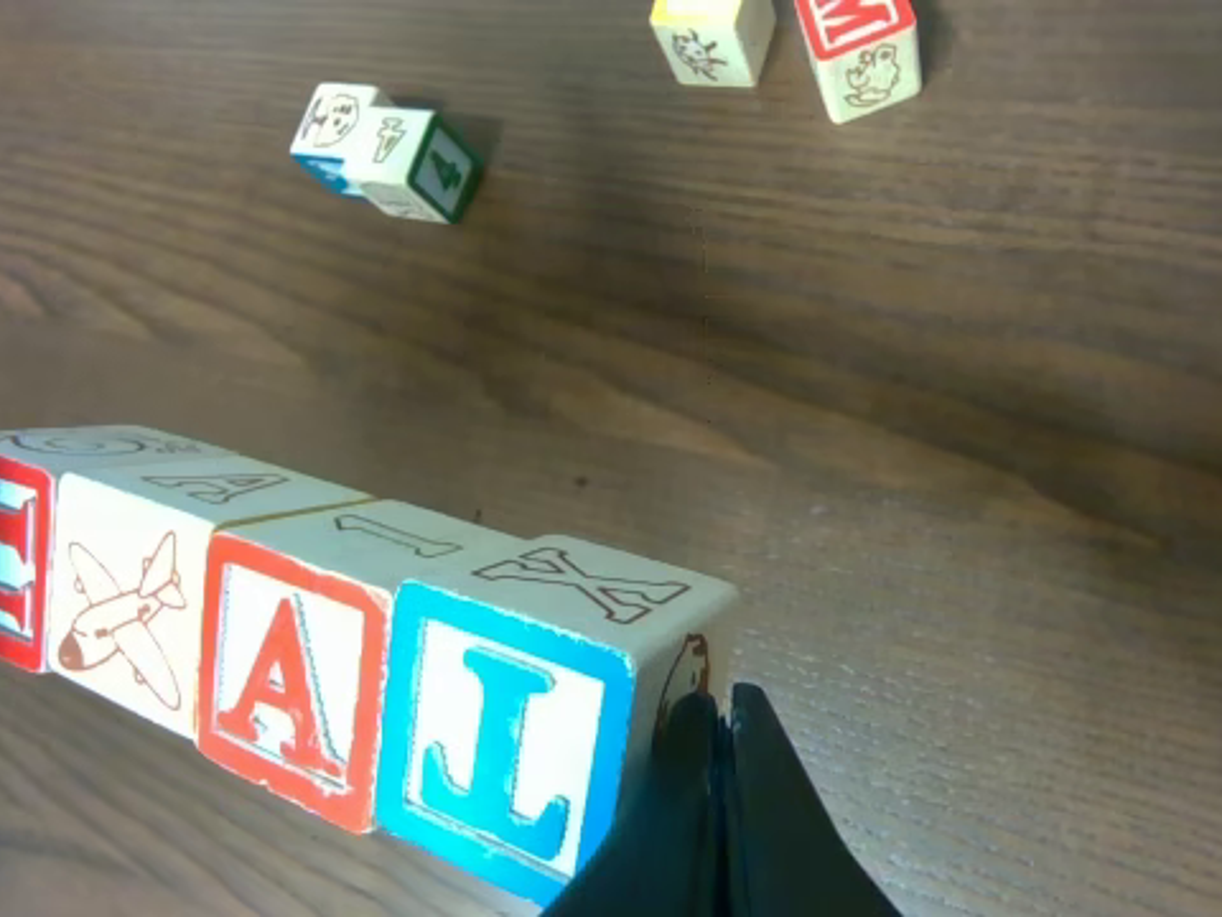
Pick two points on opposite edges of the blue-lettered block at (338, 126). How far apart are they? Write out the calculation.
True size ≈ 3.6 cm
Opposite edges: (322, 181), (351, 85)
Size in the image = √((351 − 322)² + (181 − 85)²) = 100 px
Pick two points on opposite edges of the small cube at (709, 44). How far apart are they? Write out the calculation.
True size ≈ 3.7 cm
Opposite edges: (660, 44), (770, 44)
Size in the image = 770 − 660 = 110 px
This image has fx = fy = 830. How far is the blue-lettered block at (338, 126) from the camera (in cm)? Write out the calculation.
Depth = focal length × true size ÷ size in the image = 830 × 3.6 ÷ 100 = 29.9 cm
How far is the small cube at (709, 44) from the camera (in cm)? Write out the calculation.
Depth = focal length × true size ÷ size in the image = 830 × 3.7 ÷ 110 = 27.9 cm
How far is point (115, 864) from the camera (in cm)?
27.9
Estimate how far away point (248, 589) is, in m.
0.097
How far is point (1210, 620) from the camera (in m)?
0.200
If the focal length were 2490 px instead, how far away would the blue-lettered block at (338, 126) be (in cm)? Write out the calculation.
Depth = focal length × true size ÷ size in the image = 2490 × 3.6 ÷ 100 = 89.6 cm
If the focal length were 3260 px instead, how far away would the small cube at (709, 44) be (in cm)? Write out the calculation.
Depth = focal length × true size ÷ size in the image = 3260 × 3.7 ÷ 110 = 109.7 cm
